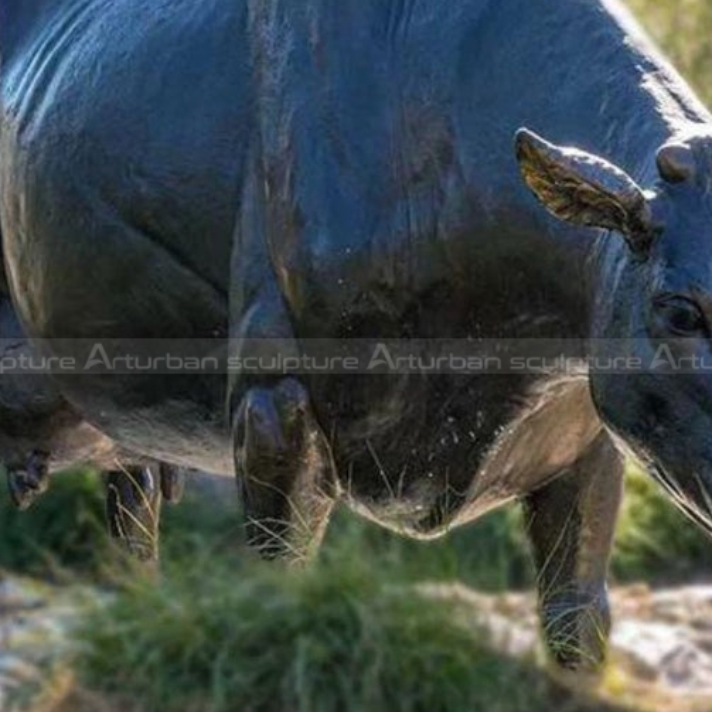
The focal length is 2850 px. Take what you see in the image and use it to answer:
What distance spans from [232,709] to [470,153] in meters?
6.21

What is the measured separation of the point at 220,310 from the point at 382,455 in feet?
1.05

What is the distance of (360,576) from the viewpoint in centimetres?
951

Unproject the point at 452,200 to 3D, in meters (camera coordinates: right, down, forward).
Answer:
(0.11, -0.18, 3.25)

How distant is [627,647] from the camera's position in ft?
36.9

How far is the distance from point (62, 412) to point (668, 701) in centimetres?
639

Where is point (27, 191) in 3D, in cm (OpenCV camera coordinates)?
(-42, -21, 362)

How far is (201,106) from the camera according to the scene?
11.3 ft

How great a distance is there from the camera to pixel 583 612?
347cm

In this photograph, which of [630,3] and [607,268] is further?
[630,3]

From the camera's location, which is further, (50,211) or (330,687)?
(330,687)

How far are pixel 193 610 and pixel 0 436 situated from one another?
5.62m

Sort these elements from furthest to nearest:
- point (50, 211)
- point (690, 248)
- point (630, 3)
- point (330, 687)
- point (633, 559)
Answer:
point (630, 3) → point (633, 559) → point (330, 687) → point (50, 211) → point (690, 248)

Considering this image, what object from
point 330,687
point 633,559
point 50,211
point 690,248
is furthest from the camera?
point 633,559

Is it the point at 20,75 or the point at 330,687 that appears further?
the point at 330,687

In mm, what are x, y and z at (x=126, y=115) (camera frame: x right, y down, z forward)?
(-282, -296, 3510)

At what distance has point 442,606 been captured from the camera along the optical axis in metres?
9.53

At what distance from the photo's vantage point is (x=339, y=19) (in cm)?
339

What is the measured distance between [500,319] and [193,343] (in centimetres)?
46

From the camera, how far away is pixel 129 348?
3544 mm

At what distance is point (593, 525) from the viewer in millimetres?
3517

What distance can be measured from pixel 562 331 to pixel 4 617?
9.60 metres

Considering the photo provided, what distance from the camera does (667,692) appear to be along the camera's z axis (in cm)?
1010
